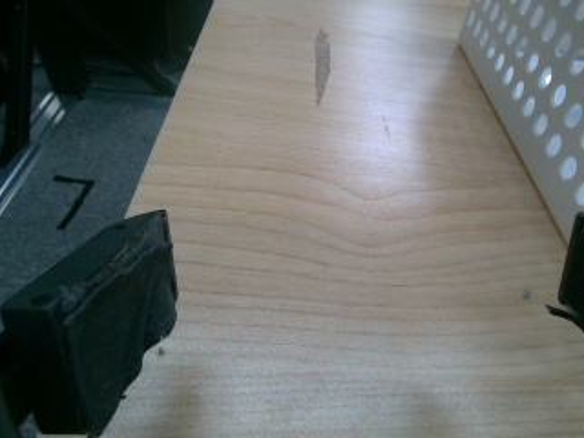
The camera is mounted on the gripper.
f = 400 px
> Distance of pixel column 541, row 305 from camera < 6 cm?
No.
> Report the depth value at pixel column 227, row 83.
21.1 cm.
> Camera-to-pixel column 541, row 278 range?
14.4 cm.
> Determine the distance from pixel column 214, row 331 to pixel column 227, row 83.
13.9 cm.
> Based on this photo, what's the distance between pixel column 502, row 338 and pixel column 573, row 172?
8.0 cm.
